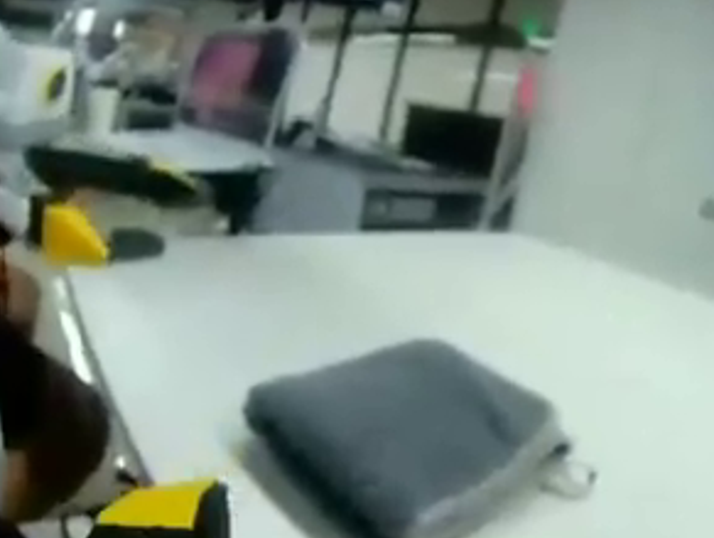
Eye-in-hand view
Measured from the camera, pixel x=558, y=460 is 14.0 in away.
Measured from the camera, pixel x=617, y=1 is 101.4 in away.
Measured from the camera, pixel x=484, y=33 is 153.2 in away.
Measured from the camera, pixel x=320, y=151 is 119.4 in away.
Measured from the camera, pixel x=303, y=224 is 113.8 in away.
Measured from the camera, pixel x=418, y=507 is 10.0 in away.
